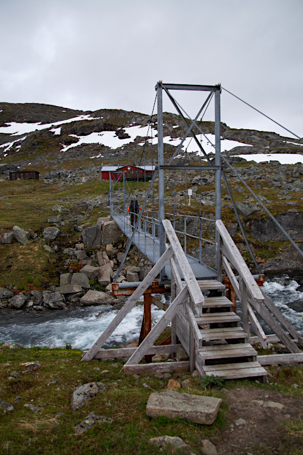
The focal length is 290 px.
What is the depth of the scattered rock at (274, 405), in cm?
422.7
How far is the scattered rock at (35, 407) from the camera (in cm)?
479.7
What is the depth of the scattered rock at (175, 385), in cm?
530.5
